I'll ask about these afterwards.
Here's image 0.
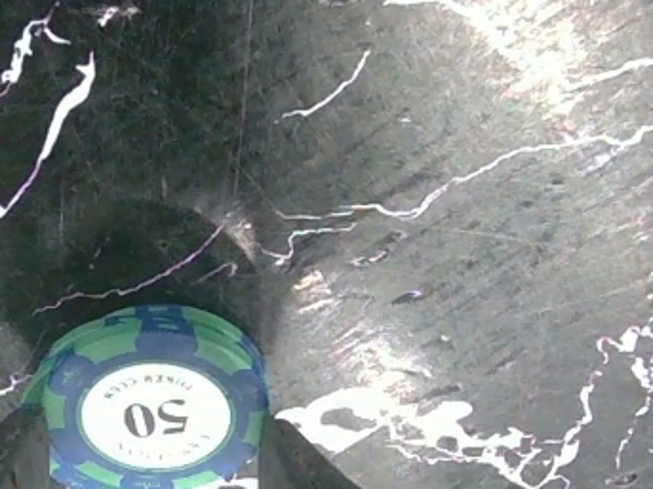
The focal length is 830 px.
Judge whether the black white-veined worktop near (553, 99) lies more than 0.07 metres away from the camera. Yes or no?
Yes.
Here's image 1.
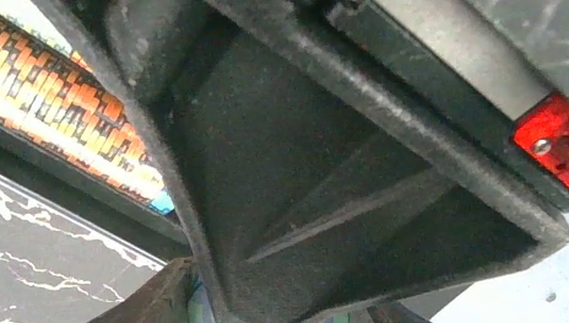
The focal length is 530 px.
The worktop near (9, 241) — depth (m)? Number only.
0.315
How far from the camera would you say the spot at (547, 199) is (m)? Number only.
0.073
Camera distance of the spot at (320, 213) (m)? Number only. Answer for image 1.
0.087
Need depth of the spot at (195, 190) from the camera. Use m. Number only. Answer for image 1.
0.086
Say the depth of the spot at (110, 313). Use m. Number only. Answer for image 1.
0.099
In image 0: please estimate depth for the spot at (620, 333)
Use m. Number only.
0.163
